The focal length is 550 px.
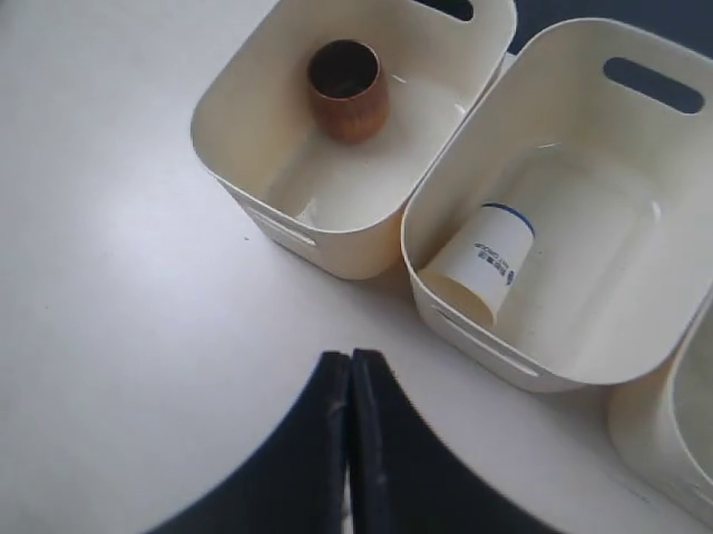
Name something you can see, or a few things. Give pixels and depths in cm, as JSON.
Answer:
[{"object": "paper cup", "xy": [479, 266], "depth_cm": 41.9}]

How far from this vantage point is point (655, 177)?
476 millimetres

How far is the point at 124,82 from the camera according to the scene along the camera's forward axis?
61.2 cm

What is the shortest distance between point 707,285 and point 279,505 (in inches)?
13.18

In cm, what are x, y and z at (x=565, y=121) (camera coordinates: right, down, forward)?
(18.7, -10.9, 49.0)

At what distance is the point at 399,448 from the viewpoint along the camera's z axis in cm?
7.9

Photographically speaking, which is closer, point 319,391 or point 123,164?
point 319,391

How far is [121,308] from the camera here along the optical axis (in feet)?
1.688

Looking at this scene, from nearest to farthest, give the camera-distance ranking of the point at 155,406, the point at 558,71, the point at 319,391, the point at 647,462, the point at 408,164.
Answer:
the point at 319,391 < the point at 647,462 < the point at 558,71 < the point at 155,406 < the point at 408,164

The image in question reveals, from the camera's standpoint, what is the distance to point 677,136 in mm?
430

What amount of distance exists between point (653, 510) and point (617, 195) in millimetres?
255

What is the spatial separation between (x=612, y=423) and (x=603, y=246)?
0.147m

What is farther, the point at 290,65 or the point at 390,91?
the point at 390,91

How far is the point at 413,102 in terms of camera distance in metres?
0.553

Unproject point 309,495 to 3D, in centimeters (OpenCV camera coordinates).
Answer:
(-0.5, 3.0, 6.7)

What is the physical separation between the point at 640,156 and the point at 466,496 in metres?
0.478

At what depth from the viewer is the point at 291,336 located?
48.6 cm

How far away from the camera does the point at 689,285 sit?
13.91 inches
